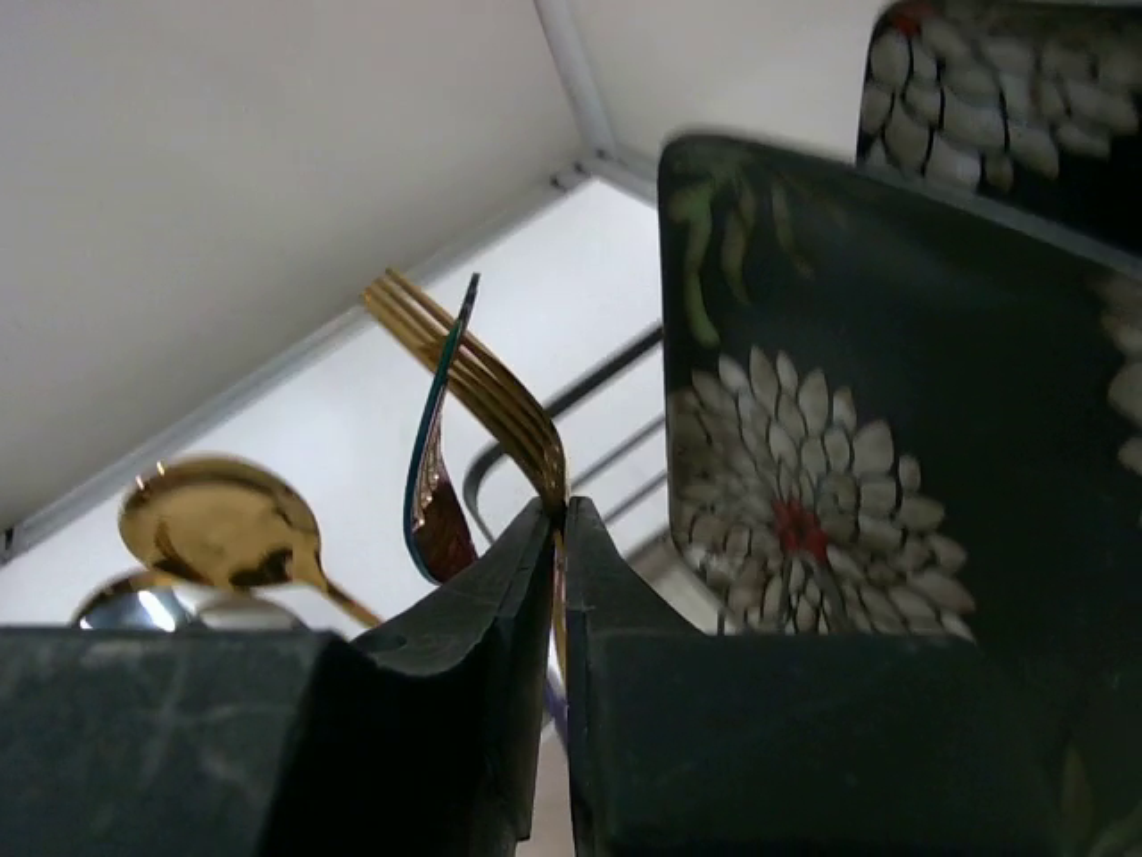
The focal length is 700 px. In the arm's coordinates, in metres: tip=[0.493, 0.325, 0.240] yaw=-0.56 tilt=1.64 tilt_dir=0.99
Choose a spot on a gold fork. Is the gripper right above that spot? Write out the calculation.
Gold fork: at (482, 382)
Going straight down, the gripper lands at: (559, 513)
Error right in the picture: about -0.004 m
Error up in the picture: about 0.007 m
Picture right, in the arm's axes = (cos(yaw), sin(yaw)) = (cos(-0.56), sin(-0.56)) = (0.847, -0.531)
Picture up, in the arm's axes = (-sin(yaw), cos(yaw)) = (0.531, 0.847)
Move = error right * picture right + error up * picture up = -0.004 * (0.847, -0.531) + 0.007 * (0.531, 0.847) = (0.000, 0.008) m
New position = tip + move = (0.493, 0.325) + (0.000, 0.008) = (0.493, 0.333) m
Distance to move = sqrt(0.000^2 + 0.008^2) = 0.008 m
Lined up (within 0.02 m)? 0.008 < 0.02, so yes
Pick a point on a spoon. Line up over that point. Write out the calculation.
Spoon: at (211, 522)
Going straight down, the gripper lands at: (559, 513)
Error right in the picture: about -0.097 m
Error up in the picture: about 0.019 m
Picture right, in the arm's axes = (cos(yaw), sin(yaw)) = (cos(-0.56), sin(-0.56)) = (0.847, -0.531)
Picture up, in the arm's axes = (-sin(yaw), cos(yaw)) = (0.531, 0.847)
Move = error right * picture right + error up * picture up = -0.097 * (0.847, -0.531) + 0.019 * (0.531, 0.847) = (-0.072, 0.068) m
New position = tip + move = (0.493, 0.325) + (-0.072, 0.068) = (0.421, 0.393) m
Distance to move = sqrt((-0.072)^2 + 0.068^2) = 0.099 m
Lined up before moving (within 0.02 m)? 0.099 >= 0.02, so no
